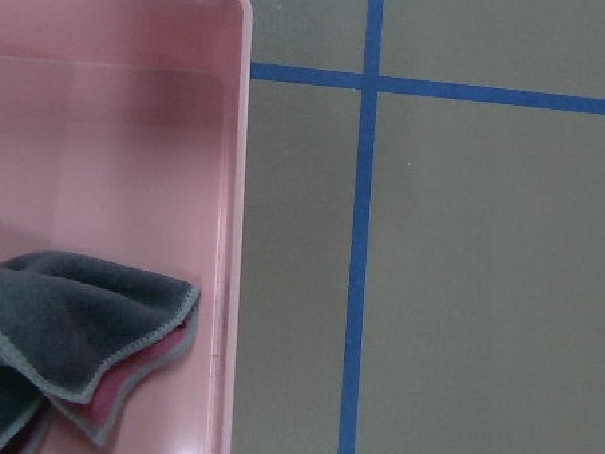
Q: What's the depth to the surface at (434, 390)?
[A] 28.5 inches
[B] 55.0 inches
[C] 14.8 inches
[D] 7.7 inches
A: C
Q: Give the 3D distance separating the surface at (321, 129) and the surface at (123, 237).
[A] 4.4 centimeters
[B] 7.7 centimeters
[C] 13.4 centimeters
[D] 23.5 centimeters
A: C
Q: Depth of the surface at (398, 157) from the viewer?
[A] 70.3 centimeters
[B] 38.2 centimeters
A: B
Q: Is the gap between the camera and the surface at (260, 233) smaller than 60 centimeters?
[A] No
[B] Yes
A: B
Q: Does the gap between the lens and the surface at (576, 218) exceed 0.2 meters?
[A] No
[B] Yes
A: B
